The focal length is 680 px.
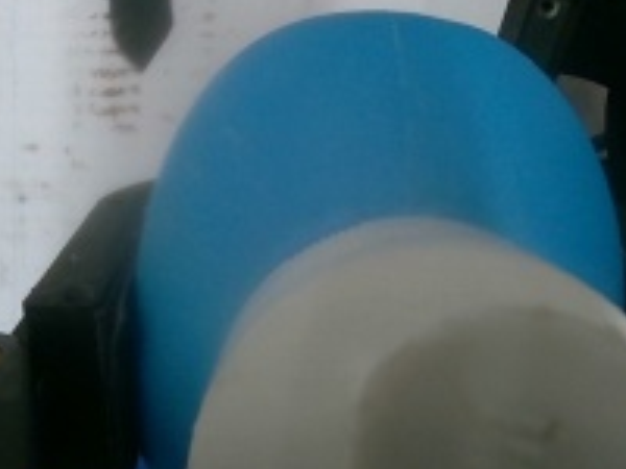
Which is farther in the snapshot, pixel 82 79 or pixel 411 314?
pixel 82 79

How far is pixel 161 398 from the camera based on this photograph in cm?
7.8

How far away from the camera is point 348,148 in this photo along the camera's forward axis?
7.3 cm

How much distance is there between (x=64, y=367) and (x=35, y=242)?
365 mm

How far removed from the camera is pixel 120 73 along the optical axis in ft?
1.28

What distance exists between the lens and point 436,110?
7.5 cm

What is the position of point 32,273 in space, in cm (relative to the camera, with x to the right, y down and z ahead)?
(-17.3, 2.4, 41.3)

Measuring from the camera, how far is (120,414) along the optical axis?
0.08 metres

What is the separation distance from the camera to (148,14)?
174 millimetres

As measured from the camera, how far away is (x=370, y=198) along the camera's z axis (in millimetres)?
71

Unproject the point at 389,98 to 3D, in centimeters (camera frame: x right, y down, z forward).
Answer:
(0.8, -1.5, 7.5)

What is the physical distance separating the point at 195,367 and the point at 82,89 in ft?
1.17

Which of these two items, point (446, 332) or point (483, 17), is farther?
point (483, 17)

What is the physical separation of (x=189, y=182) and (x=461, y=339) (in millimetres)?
39

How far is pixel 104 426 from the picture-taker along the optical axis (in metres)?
0.07

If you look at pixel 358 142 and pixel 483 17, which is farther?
pixel 483 17

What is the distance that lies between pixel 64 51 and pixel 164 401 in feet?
1.18

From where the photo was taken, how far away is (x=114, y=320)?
77mm

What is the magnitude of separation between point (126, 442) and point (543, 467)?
0.05 metres

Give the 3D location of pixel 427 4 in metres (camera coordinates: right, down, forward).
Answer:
(0.064, -0.130, 0.379)

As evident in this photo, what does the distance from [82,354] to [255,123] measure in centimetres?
3.2
